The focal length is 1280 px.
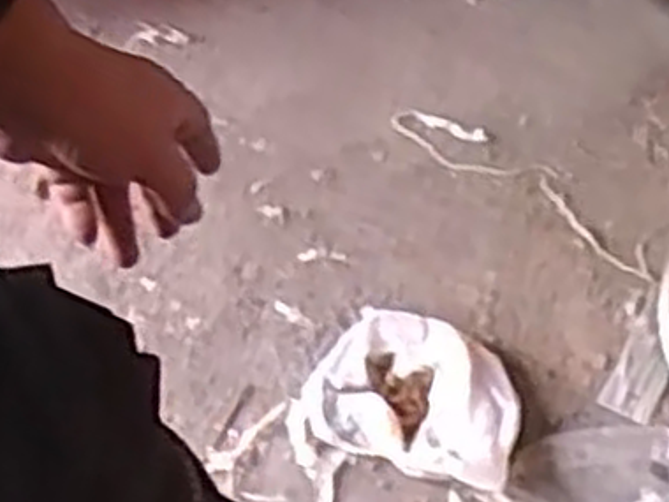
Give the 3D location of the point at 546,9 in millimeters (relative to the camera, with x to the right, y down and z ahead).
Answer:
(273, -311, 1650)

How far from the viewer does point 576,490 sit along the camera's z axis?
1346mm

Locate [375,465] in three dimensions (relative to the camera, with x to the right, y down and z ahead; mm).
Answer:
(43, 225, 1357)

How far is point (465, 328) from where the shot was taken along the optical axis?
1438 mm

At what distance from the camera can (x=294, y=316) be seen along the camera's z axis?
1436 mm

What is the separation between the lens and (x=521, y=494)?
4.408 ft

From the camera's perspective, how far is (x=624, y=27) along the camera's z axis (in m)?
1.644

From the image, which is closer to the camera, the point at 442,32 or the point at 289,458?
the point at 289,458

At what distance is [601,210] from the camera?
1.525 m

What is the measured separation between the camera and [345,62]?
64.02 inches

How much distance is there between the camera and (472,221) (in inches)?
59.30

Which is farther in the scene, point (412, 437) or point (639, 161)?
point (639, 161)

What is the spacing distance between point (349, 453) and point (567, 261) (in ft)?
1.146

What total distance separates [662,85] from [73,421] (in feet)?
3.812

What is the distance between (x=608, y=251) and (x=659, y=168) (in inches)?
5.23

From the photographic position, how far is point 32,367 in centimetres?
58.2

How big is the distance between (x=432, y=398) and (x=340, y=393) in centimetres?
9.9

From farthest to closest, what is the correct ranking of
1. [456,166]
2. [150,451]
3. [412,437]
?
[456,166] → [412,437] → [150,451]

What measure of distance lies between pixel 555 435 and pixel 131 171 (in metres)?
0.868

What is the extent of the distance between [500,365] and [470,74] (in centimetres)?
39.8

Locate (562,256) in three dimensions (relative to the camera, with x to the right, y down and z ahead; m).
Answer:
(0.263, 0.006, 1.497)

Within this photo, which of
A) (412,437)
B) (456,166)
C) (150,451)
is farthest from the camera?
(456,166)

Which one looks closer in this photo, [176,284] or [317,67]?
[176,284]
